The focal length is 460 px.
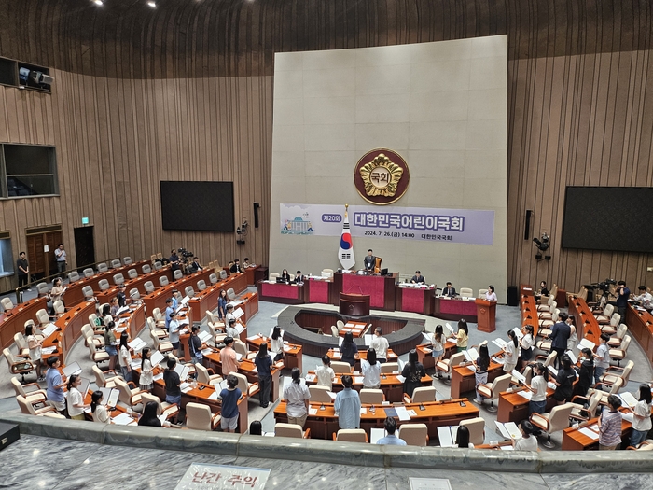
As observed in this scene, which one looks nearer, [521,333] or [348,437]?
[348,437]

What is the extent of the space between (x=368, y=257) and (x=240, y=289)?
4665 millimetres

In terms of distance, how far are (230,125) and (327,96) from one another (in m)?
4.41

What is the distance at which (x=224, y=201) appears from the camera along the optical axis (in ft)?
61.2

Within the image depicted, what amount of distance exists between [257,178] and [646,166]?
13.2 m

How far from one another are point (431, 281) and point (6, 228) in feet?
46.6

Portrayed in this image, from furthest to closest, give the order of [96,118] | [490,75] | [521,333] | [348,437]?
[96,118]
[490,75]
[521,333]
[348,437]

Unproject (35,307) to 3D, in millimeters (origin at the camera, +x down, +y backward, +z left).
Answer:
(1569, -11555, 7294)

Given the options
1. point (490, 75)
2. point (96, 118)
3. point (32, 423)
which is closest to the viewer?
point (32, 423)

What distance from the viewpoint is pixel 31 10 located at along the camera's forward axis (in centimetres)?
1541

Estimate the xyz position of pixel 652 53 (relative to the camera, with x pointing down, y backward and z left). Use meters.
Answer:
(-5.66, -13.62, -9.65)

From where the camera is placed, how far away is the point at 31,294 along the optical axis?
15.0 meters

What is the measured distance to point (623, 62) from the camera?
13969 millimetres

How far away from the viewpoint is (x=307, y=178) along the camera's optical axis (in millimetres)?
16719

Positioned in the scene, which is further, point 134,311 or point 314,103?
point 314,103

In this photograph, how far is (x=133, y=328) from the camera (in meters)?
11.6

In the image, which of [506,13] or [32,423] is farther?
[506,13]

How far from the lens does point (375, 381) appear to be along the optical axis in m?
7.89

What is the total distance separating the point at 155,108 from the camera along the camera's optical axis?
18797mm

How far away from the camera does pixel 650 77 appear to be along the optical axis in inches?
541

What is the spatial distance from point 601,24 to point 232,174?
1352 cm

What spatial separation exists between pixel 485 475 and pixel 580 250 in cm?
1434

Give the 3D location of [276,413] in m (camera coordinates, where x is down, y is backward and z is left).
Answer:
(2.53, -6.89, 0.75)
